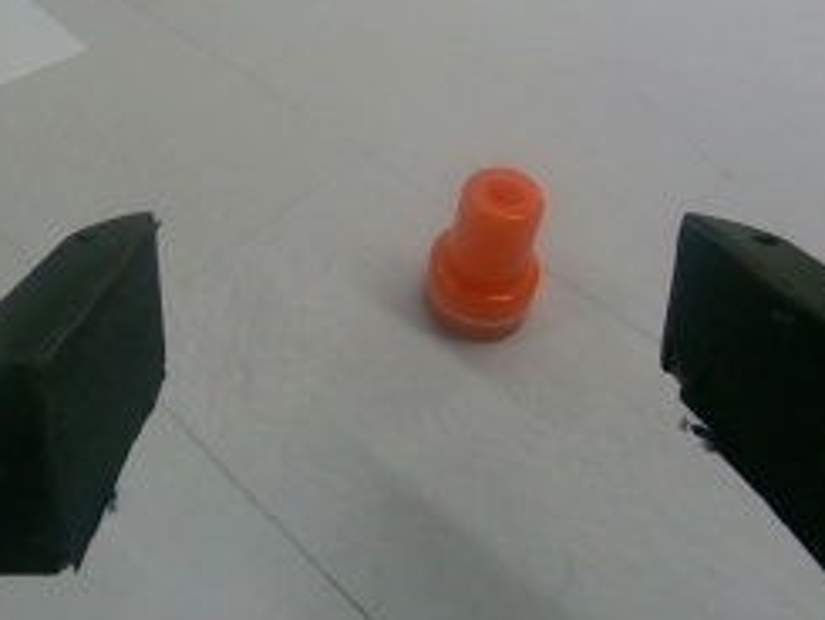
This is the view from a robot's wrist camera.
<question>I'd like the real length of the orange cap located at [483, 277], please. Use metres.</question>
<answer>Roughly 0.041m.</answer>
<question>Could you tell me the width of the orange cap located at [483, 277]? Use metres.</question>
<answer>It measures about 0.025m.</answer>
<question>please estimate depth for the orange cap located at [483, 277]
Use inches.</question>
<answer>Looks like 6.5in.</answer>
